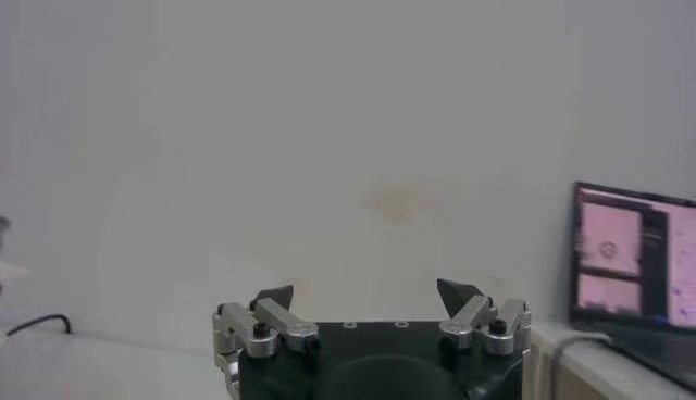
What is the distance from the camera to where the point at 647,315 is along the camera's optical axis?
1.973 feet

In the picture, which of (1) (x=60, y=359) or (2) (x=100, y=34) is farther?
(2) (x=100, y=34)

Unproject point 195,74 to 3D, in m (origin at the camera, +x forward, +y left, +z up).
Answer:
(0.635, 0.278, 0.230)

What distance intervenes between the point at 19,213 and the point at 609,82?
107.1 centimetres

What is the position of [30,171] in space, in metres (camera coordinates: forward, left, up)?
(0.620, 0.557, 0.057)

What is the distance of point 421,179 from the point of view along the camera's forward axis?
63.8cm

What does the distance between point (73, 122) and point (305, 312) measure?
1.728 feet

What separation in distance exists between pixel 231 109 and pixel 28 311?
481 mm

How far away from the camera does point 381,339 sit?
0.16 m

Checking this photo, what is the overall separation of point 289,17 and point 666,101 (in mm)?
702

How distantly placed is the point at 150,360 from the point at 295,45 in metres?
0.57

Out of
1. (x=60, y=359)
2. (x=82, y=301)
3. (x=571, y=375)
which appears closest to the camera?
(x=571, y=375)

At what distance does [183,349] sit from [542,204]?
2.222ft

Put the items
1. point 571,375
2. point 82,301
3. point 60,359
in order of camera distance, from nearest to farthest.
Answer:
point 571,375 < point 60,359 < point 82,301

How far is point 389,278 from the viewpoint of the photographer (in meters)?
0.63

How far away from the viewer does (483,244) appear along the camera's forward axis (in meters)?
0.64

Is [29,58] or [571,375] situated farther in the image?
[29,58]

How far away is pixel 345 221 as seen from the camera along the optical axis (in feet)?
2.07

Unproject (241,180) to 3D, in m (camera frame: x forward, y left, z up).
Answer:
(0.625, 0.191, 0.040)

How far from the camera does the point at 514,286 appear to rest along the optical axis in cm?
63.9

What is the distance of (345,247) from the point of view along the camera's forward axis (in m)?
0.63

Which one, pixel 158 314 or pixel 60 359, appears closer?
pixel 60 359

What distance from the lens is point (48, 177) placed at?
621mm
